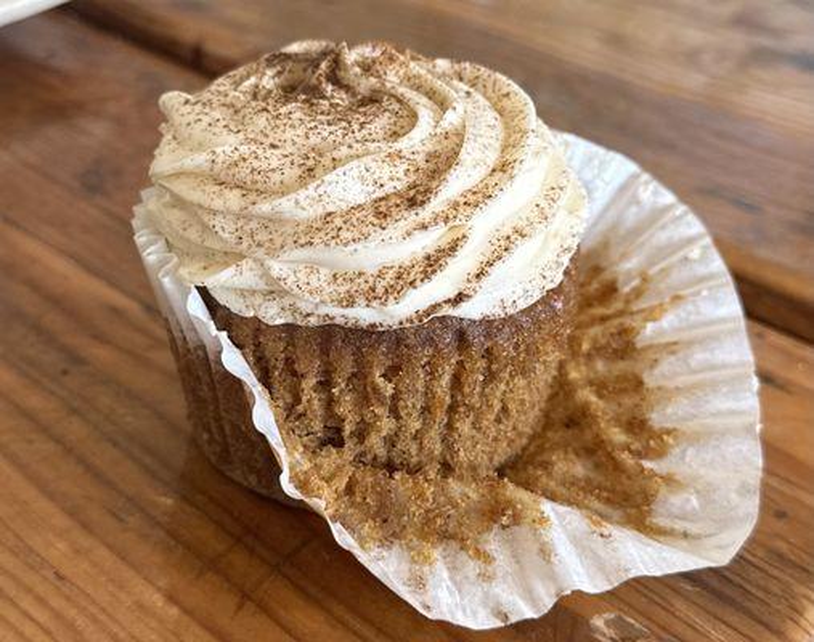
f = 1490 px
> distance from camera to the pleated paper wrapper? Tell me briefly.
The pleated paper wrapper sits 26.3 centimetres from the camera.
> Estimate the carrot cake cupcake at (x=370, y=257)'s real width, not how big it looks in the image. Use a full sentence.
Width-wise, the carrot cake cupcake at (x=370, y=257) comes in at 7.0 centimetres.
> I want to know how far the carrot cake cupcake at (x=370, y=257) is from the camera. Use a full sentence.
From where the picture was taken, the carrot cake cupcake at (x=370, y=257) is about 22.7 centimetres away.
